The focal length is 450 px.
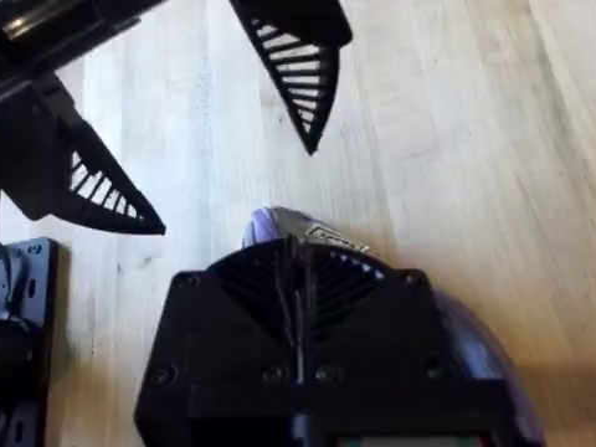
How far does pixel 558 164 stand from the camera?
32.0 centimetres

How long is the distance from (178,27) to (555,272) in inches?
15.56

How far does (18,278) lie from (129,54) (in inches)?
9.34

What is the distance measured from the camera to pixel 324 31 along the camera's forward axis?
213mm

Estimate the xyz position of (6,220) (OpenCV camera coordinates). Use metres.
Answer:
(-0.272, -0.003, 0.422)

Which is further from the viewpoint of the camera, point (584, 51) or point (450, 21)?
point (450, 21)

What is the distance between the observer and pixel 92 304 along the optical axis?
37.6cm

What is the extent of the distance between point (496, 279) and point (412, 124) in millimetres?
133

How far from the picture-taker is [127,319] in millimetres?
364

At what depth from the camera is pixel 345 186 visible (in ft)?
1.162

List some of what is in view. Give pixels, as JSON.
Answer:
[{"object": "purple fabric", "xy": [271, 229]}]

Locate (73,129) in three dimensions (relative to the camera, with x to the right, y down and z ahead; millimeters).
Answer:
(-110, -46, 221)

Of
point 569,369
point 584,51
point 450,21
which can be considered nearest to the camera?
point 569,369

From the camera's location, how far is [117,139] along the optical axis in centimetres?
42.2

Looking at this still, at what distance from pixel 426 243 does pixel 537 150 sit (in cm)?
10.4

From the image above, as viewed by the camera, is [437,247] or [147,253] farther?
[147,253]

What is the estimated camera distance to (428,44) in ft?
1.230

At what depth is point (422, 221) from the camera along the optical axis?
0.331 meters
